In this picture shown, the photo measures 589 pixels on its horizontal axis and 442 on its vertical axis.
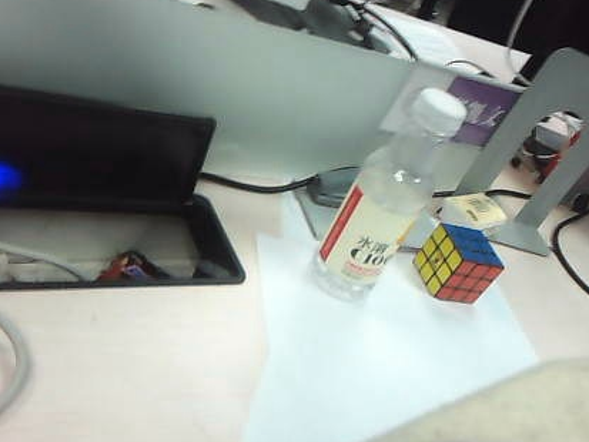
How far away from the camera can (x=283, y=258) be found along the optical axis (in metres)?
0.60

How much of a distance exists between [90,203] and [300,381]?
0.750 feet

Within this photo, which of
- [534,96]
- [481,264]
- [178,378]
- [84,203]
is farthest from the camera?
[534,96]

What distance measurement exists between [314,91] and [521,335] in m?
0.34

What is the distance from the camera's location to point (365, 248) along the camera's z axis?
0.56 meters

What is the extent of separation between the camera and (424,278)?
670 millimetres

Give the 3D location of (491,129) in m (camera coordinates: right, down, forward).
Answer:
(0.236, -0.110, 0.772)

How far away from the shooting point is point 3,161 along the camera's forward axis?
1.647ft

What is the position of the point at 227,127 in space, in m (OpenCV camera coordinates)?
(-0.064, -0.089, 0.630)

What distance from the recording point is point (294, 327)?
0.54 m

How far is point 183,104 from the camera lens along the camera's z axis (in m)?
0.59

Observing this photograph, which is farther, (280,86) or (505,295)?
(505,295)

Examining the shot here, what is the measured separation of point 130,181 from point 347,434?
0.912 ft

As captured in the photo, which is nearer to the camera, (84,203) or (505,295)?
(84,203)

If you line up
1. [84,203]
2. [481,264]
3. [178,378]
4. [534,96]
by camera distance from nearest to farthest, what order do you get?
[178,378] < [84,203] < [481,264] < [534,96]

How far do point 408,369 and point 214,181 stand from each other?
0.26 m

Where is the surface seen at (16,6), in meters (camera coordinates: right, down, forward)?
(-0.192, -0.148, 0.471)

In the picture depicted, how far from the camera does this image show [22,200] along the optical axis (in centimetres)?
52.3

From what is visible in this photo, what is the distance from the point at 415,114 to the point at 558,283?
41.7cm

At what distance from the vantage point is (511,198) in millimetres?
926

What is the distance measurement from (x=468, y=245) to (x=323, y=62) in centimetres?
23.2

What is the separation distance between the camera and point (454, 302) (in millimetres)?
665

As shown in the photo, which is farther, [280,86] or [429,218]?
[429,218]
